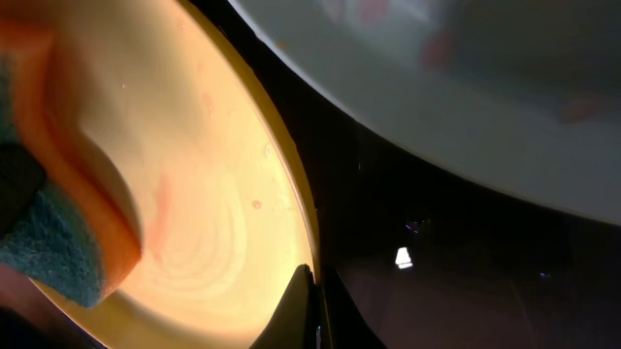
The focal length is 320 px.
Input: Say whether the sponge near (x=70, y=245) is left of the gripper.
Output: Yes
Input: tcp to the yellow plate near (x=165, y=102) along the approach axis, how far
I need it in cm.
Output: Around 2.9 cm
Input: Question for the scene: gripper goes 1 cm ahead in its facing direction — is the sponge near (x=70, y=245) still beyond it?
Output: Yes
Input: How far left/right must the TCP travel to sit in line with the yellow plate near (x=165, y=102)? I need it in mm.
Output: Left: 46 mm
